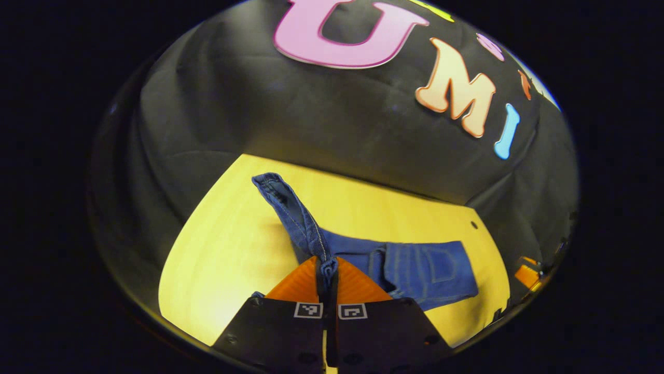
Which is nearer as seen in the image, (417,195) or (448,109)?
(448,109)

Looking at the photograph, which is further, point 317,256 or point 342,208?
point 342,208

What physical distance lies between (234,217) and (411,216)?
484mm

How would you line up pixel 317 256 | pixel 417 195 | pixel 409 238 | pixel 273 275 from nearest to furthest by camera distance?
pixel 317 256, pixel 273 275, pixel 409 238, pixel 417 195

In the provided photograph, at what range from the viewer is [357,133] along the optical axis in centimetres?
39.7

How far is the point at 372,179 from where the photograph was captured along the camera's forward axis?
522 millimetres

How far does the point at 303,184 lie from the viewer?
453 millimetres

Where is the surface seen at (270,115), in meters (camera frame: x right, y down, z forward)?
(-0.156, -0.214, 0.361)

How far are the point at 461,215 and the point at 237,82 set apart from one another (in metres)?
0.96

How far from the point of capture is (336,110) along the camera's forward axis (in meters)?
0.35

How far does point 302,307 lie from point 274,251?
247 mm

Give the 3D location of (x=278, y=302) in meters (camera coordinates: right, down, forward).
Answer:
(-0.027, 0.064, 0.062)

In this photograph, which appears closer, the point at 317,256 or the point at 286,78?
the point at 317,256

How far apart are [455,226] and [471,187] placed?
0.700 ft

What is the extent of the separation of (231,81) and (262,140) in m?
0.22

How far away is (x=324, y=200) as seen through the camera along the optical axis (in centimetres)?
42.8

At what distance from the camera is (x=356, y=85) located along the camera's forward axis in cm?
29.8

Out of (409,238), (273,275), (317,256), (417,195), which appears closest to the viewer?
(317,256)

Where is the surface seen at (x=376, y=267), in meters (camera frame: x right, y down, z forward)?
(0.086, 0.169, 0.280)

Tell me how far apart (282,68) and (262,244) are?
426 millimetres

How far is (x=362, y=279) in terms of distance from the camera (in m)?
0.10

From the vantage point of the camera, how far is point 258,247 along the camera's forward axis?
274 millimetres

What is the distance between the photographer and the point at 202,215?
278 millimetres
